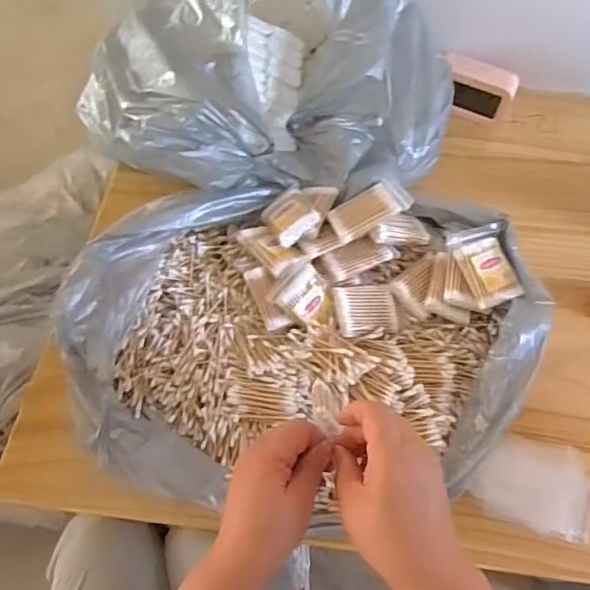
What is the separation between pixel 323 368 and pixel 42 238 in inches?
35.86

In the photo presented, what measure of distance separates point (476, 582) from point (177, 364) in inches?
14.23

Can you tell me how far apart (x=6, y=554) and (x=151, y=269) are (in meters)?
0.851

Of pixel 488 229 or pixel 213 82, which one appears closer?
pixel 488 229

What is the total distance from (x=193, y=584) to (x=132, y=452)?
20.9cm

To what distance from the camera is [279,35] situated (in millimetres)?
768

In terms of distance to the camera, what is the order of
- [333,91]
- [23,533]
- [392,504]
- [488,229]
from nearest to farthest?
[392,504]
[488,229]
[333,91]
[23,533]

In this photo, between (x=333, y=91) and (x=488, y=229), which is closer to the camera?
(x=488, y=229)

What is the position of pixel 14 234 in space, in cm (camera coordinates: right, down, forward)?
(-63.7, -13.6, 121.0)

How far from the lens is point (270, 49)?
0.759 m

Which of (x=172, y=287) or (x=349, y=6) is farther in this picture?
(x=349, y=6)

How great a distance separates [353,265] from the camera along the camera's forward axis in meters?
0.618

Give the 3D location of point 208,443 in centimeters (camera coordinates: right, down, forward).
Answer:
(-9.4, 16.0, 57.4)

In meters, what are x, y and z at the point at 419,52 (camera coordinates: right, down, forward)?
(0.175, -0.342, 0.753)

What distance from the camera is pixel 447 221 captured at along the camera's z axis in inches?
25.07

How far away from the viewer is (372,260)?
61.9 cm

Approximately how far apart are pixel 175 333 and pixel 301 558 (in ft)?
1.965

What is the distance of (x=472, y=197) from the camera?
93.7 centimetres

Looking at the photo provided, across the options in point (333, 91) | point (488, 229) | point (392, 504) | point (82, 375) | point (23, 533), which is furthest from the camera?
point (23, 533)

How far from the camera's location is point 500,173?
0.912m

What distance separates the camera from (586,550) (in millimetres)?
590

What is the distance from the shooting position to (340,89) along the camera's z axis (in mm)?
710

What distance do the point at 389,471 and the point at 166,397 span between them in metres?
0.308
